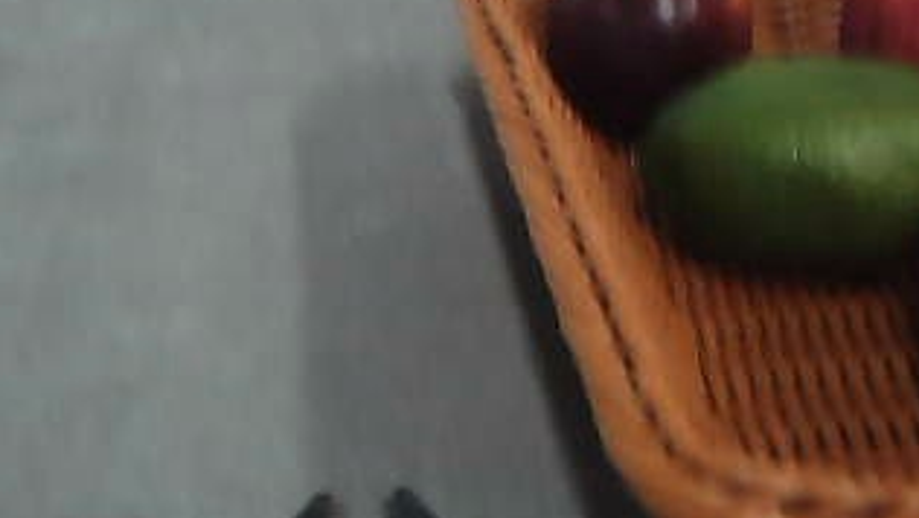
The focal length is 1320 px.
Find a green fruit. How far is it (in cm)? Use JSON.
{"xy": [818, 158], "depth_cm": 31.2}
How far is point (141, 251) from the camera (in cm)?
41.3
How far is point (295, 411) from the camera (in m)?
0.337
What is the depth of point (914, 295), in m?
0.328
